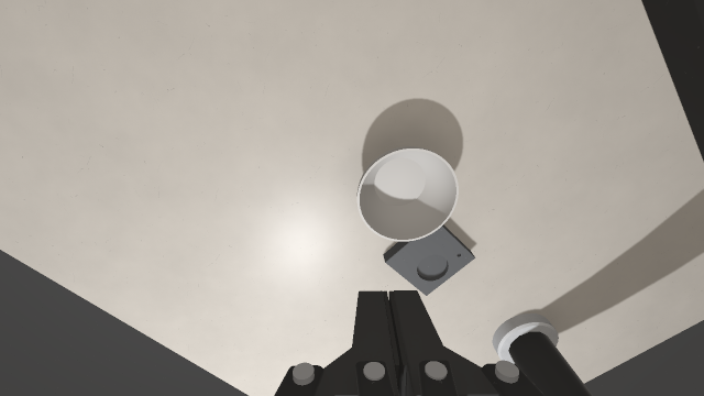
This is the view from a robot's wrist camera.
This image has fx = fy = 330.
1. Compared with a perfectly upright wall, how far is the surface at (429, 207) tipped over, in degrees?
Around 33 degrees.
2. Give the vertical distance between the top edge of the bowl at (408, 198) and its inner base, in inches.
Around 1.6 inches.
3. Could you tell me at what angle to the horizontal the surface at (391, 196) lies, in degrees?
Around 0 degrees.
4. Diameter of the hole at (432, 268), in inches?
Around 1.6 inches.
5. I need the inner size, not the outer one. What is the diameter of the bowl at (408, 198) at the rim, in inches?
Around 3.9 inches.
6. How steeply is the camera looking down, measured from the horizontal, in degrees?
Around 65 degrees.
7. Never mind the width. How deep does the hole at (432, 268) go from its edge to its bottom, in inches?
Around 0.3 inches.
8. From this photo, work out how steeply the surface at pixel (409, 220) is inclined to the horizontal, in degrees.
Around 58 degrees.
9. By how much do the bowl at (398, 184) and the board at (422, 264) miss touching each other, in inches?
Around 0.6 inches.
